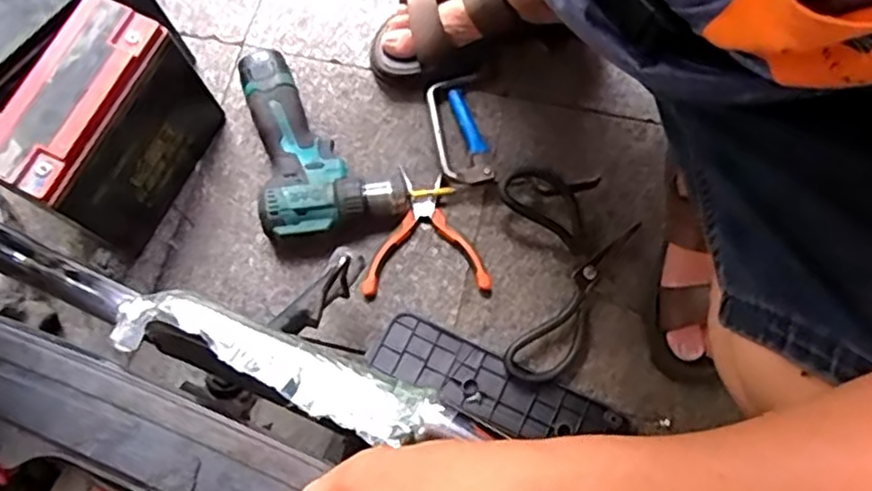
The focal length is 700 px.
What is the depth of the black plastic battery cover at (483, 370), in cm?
66.0
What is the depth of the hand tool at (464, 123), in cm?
72.6
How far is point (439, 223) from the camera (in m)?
0.69
